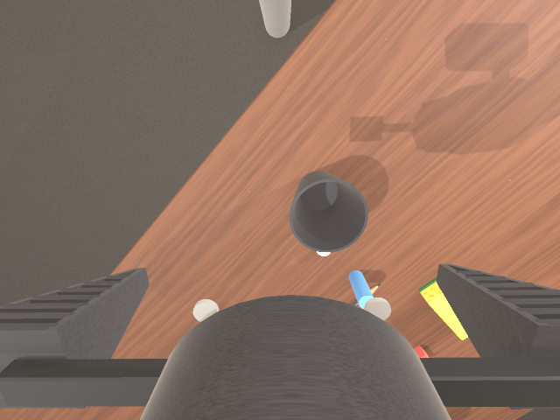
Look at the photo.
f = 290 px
Q: How far is point 332,24 from me, looking through this camera? (in inches)
A: 13.5 inches.
Q: Of the two, point 511,63 and point 86,93, which one is farther back?
A: Point 86,93.
Q: Is point 33,93 nearer to the camera than the cylinder at 360,288, or the other way round?
A: The cylinder at 360,288.
